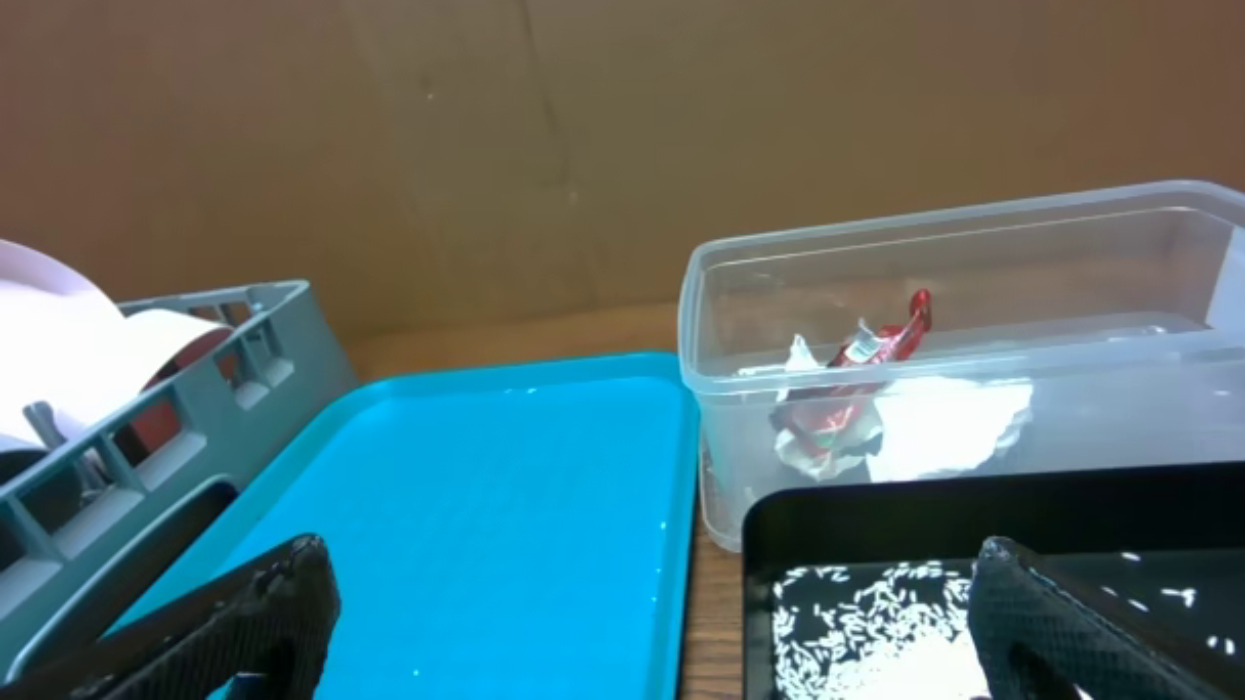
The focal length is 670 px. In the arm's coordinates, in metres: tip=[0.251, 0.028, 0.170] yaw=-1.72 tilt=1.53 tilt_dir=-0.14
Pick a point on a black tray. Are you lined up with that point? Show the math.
Black tray: pixel (1198, 506)
Where the gripper would land, going straight down: below the image
Offset right in the image ≈ 0.208 m
Offset up in the image ≈ 0.146 m
Image right, in the arm's axes = (cos(yaw), sin(yaw)) = (cos(-1.72), sin(-1.72)) = (-0.149, -0.989)
Image up, in the arm's axes = (-sin(yaw), cos(yaw)) = (0.989, -0.149)
Move = offset right × image right + offset up × image up = 0.208 × (-0.149, -0.989) + 0.146 × (0.989, -0.149) = (0.113, -0.227) m
Target = tip + move = (0.251, 0.028) + (0.113, -0.227) = (0.364, -0.199) m
Length of the move = √(0.113² + (-0.227)²) = 0.254 m
Lined up (within 0.02 m)? 0.254 ≥ 0.02, so no
